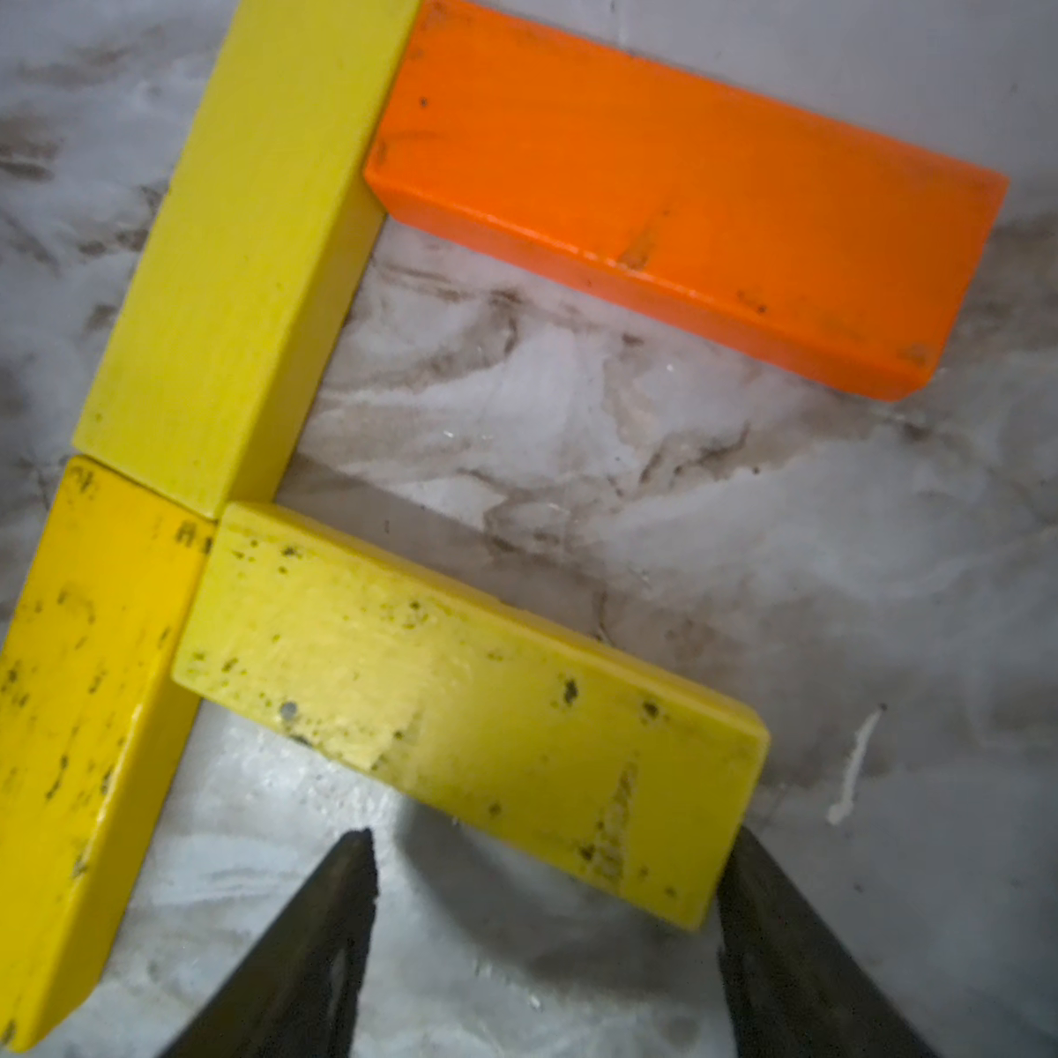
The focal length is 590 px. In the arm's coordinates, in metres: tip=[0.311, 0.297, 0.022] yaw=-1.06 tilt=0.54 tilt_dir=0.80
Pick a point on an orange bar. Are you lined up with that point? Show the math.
Orange bar: pixel (683, 193)
Where the gripper would land: (550, 863)
Error right in the picture: about 0.020 m
Error up in the picture: about 0.095 m
Picture right, in the arm's axes = (cos(yaw), sin(yaw)) = (cos(-1.06), sin(-1.06)) = (0.489, -0.872)
Picture up, in the arm's axes = (-sin(yaw), cos(yaw)) = (0.872, 0.489)
Move = error right * picture right + error up * picture up = 0.020 * (0.489, -0.872) + 0.095 * (0.872, 0.489) = (0.093, 0.029) m
Target = tip + move = (0.311, 0.297) + (0.093, 0.029) = (0.404, 0.326) m
Distance to move = sqrt(0.093^2 + 0.029^2) = 0.097 m
Lined up (within 0.02 m)? 0.097 >= 0.02, so no
